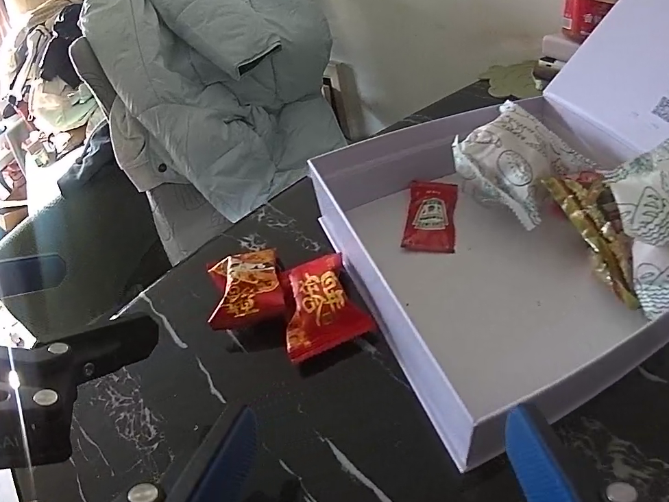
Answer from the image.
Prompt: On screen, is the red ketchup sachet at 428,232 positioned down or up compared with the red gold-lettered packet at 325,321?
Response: Up

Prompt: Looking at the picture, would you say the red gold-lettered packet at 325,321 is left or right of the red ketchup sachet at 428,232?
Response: Left

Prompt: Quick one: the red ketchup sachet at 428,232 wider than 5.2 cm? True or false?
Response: False

